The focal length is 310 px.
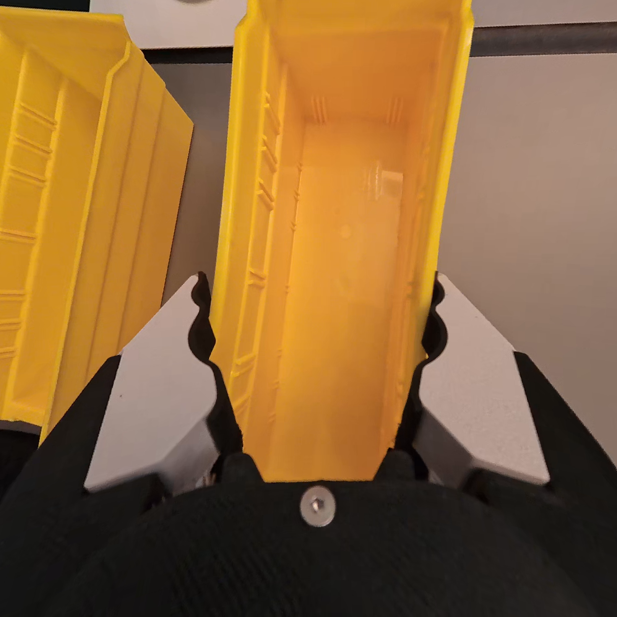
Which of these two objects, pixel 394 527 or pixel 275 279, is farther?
pixel 275 279

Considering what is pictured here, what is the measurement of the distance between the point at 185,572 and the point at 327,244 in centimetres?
21.0

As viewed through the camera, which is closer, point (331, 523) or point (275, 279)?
point (331, 523)

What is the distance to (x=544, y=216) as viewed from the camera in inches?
8.98

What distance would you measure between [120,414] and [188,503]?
31mm

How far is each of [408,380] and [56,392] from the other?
0.681ft

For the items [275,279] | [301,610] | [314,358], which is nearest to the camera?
[301,610]

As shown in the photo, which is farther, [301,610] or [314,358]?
[314,358]

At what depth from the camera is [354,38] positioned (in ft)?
0.524

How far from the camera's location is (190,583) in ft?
0.149

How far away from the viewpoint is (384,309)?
227 millimetres

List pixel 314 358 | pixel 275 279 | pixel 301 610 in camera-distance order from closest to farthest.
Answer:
pixel 301 610
pixel 275 279
pixel 314 358

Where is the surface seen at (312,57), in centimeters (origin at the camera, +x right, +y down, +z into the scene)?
(0.4, -15.0, 17.5)

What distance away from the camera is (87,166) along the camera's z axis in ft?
0.917

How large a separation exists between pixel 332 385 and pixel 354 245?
10.8 centimetres

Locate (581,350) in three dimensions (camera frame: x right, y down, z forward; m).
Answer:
(0.211, 0.032, 0.227)

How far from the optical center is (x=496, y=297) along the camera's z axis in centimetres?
23.8

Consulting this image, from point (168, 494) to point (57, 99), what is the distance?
323 millimetres

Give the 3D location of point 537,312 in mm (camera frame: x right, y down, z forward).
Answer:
(181, 3, 233)

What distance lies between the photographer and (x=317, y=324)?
0.778 ft

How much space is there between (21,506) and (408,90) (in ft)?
0.811

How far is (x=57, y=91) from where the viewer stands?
9.68 inches

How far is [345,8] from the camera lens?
0.146 meters
